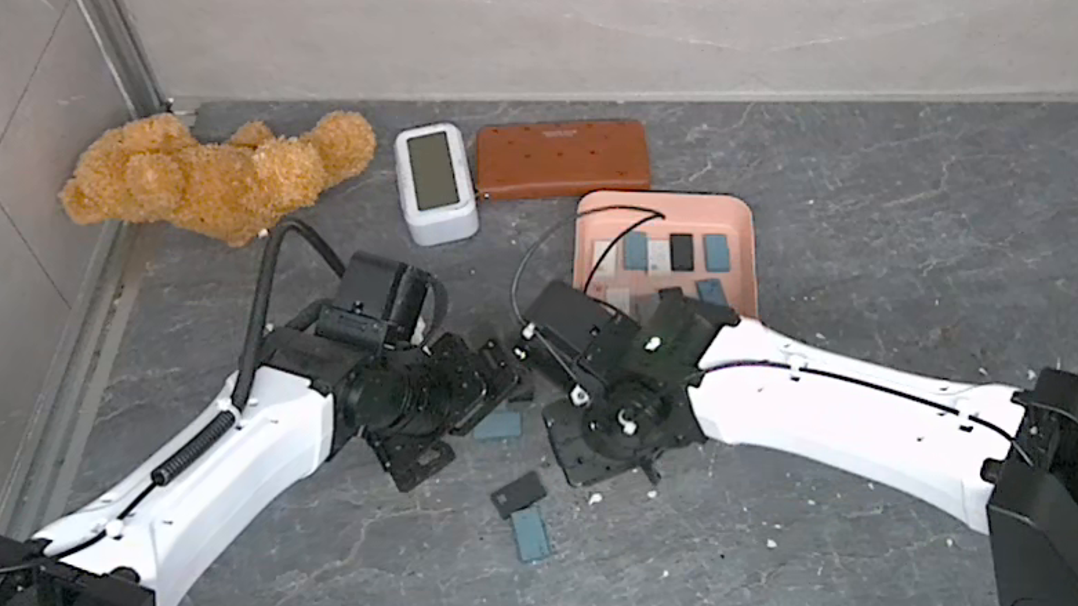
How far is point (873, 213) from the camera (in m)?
1.132
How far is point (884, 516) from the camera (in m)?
0.911
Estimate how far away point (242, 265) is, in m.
1.085
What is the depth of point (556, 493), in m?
0.923
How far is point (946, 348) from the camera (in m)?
1.022
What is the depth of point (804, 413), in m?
0.556
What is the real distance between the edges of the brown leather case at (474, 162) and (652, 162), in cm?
20.3
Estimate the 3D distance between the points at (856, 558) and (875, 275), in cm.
31.2
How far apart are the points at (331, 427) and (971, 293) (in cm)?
72.5
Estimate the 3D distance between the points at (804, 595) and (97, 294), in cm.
80.8
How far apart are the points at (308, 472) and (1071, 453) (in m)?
0.433
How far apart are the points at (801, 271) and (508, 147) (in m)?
0.357
